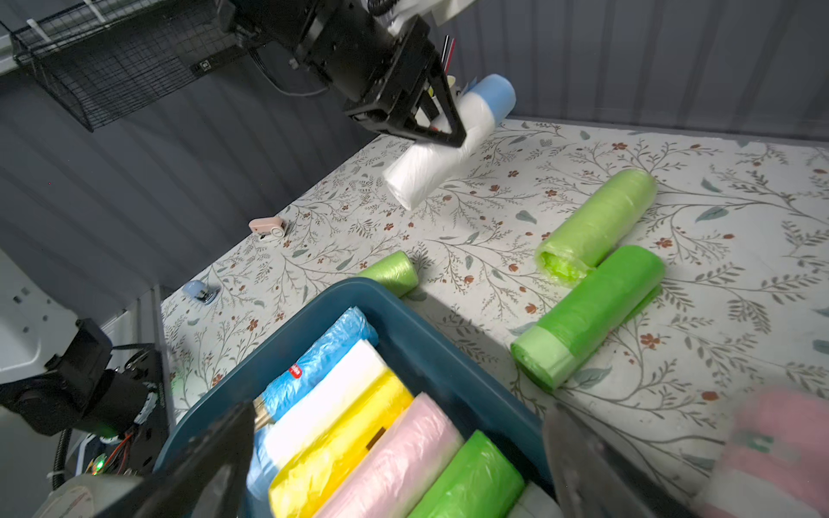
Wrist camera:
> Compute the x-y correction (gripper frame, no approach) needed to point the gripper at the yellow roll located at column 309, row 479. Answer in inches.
Shift 2.8 in to the left and 6.0 in down.
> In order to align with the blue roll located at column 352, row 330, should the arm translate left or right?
It's left for the blue roll located at column 352, row 330.
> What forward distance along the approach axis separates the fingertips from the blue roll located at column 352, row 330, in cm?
About 17.3 cm along the axis.
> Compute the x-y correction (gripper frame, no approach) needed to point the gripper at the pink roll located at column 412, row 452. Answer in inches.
To center the pink roll located at column 412, row 452 on the tool axis, the gripper moves 0.3 in to the right and 4.8 in down.
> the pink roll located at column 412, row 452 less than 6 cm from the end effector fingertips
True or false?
false
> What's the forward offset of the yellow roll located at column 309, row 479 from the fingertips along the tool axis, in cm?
6.3 cm from the fingertips.
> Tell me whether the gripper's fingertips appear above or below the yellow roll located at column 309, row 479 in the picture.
In the picture, the gripper's fingertips are above the yellow roll located at column 309, row 479.
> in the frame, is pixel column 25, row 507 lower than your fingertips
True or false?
True.
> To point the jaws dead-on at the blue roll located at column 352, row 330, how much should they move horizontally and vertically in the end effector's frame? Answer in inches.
To center the blue roll located at column 352, row 330 on the tool axis, the gripper moves 2.1 in to the left and 4.4 in down.
